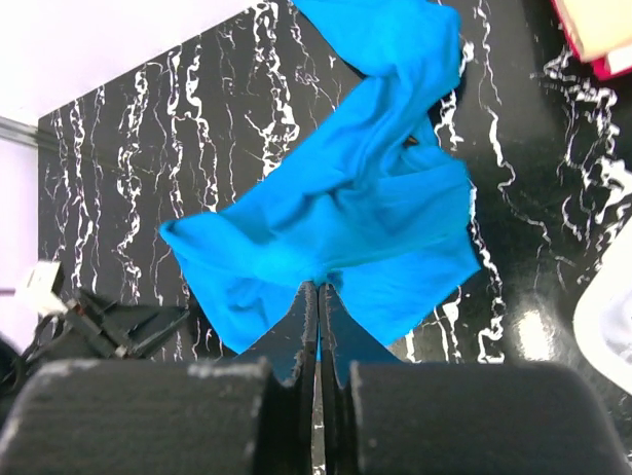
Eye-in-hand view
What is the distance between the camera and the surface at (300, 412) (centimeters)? 5.1 cm
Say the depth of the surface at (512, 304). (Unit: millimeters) 373 mm
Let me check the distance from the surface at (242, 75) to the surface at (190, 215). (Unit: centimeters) 20.5 cm
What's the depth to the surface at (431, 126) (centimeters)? 42.2 cm
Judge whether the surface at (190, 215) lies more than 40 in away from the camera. no
